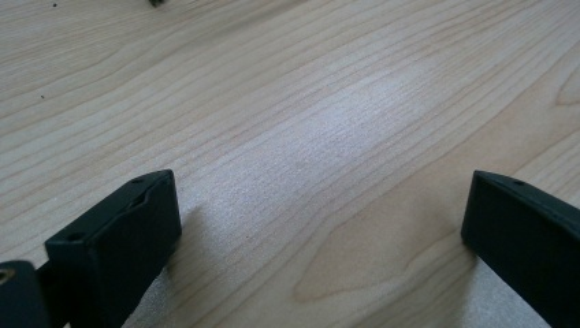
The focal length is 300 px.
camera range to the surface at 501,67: 13.0 centimetres
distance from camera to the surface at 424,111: 11.9 centimetres
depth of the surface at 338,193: 10.3 centimetres
